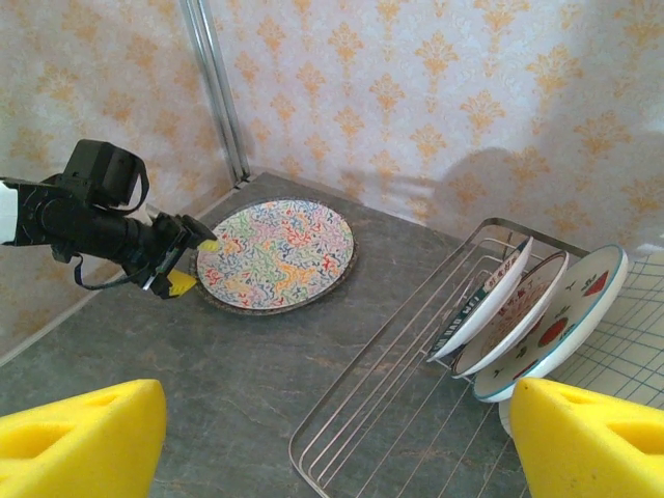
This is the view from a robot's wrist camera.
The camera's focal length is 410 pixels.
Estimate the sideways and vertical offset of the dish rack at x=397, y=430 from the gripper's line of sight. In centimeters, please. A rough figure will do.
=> 7 cm to the right / 31 cm down
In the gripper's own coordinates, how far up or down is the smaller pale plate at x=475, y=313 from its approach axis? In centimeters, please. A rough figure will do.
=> 15 cm down
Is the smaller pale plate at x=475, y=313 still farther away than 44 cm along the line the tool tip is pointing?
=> no
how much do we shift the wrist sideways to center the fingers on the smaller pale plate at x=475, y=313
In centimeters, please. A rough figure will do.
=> 13 cm to the right
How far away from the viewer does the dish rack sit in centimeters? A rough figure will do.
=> 45 cm
